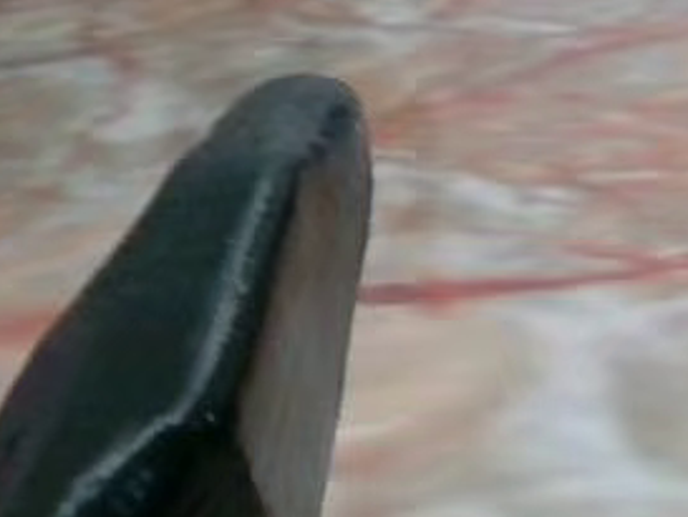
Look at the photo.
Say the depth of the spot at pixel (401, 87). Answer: 63.9 cm
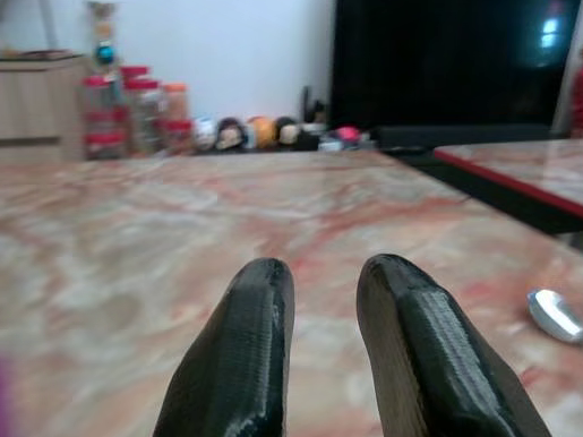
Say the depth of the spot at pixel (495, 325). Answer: 38.1 cm
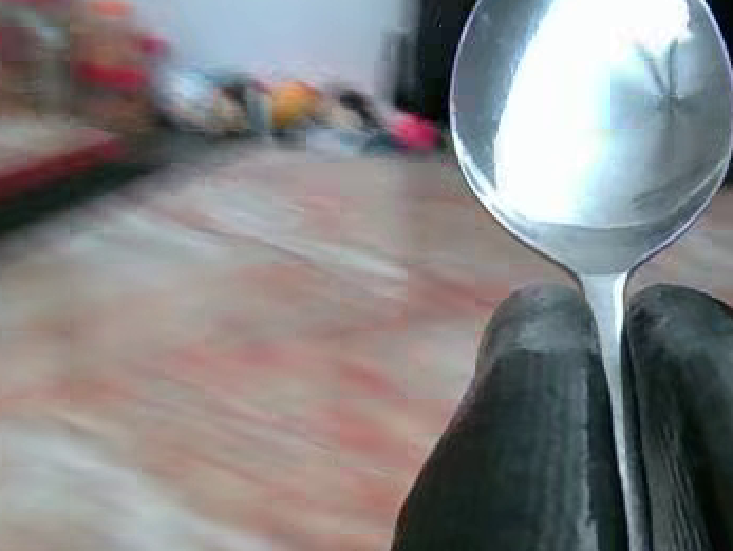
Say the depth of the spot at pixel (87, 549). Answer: 27.8 cm
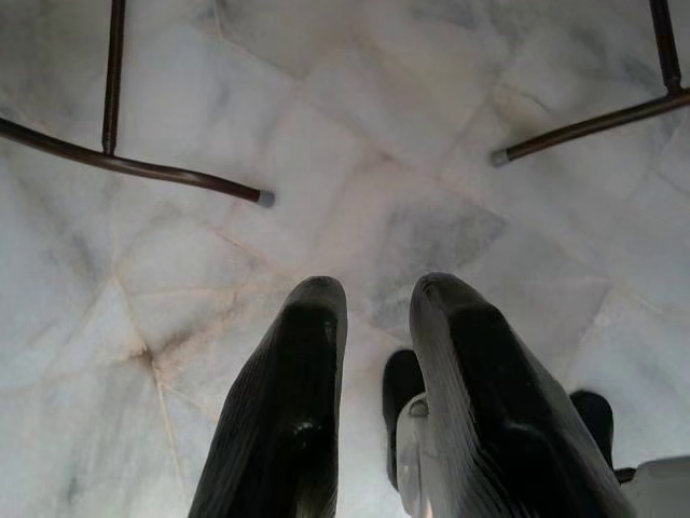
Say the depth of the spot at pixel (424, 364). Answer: 9.1 cm
